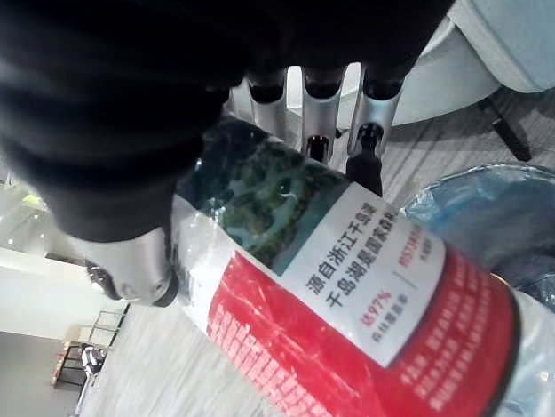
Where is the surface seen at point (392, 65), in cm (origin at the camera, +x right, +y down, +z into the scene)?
(3.2, -3.9, 7.6)

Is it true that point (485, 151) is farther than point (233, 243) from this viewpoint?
Yes

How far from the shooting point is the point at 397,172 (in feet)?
2.349

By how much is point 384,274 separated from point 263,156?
50 mm

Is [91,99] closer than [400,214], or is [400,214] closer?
[91,99]

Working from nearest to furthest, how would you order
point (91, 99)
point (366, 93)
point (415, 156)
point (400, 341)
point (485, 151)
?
point (91, 99), point (400, 341), point (366, 93), point (485, 151), point (415, 156)

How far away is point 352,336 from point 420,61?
375 millimetres

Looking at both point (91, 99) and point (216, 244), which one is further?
point (216, 244)

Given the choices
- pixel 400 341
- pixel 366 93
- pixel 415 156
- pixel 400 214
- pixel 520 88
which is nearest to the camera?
pixel 400 341

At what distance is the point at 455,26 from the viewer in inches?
11.55

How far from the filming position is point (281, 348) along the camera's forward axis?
7.0 centimetres

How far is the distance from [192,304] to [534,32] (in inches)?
18.74

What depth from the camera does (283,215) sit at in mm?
77

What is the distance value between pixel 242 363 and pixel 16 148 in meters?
0.075

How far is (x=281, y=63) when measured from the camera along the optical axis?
63 mm

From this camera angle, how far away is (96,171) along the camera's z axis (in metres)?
0.046

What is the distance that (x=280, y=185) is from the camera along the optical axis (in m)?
0.082

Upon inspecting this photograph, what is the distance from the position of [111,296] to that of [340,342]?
2.66 inches

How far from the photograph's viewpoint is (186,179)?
3.26 inches

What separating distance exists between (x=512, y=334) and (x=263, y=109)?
117mm

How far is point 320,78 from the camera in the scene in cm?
10.5

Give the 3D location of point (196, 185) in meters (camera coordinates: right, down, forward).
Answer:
(-0.026, -0.007, 0.084)

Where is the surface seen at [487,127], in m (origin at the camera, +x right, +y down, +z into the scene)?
(0.428, -0.165, 0.564)
